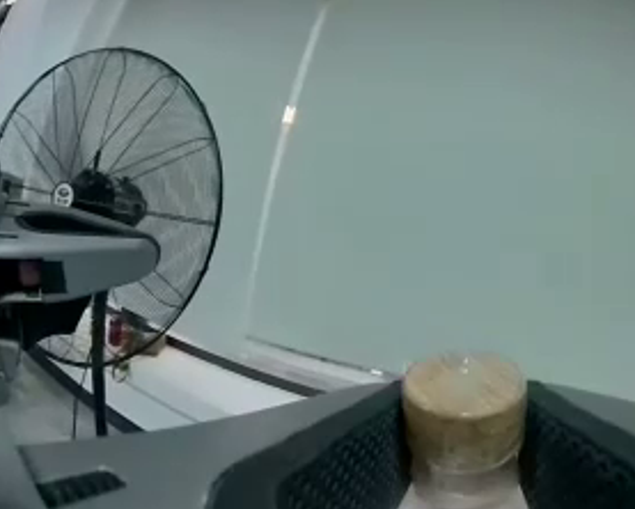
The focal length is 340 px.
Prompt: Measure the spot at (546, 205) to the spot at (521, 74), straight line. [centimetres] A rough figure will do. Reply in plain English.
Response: The straight-line distance between the spot at (546, 205) and the spot at (521, 74) is 52 cm.

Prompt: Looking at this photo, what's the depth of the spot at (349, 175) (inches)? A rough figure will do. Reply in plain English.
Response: In camera coordinates, the spot at (349, 175) has a depth of 52 in.

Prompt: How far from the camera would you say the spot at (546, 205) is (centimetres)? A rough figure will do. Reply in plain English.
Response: The camera sees the spot at (546, 205) at a depth of 100 cm.

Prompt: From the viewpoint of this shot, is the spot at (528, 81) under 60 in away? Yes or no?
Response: yes

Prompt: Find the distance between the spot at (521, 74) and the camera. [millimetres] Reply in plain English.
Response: The estimated depth of the spot at (521, 74) from the camera is 1019 mm.

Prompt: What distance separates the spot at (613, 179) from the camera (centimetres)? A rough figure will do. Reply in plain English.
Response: The estimated depth of the spot at (613, 179) from the camera is 88 cm.

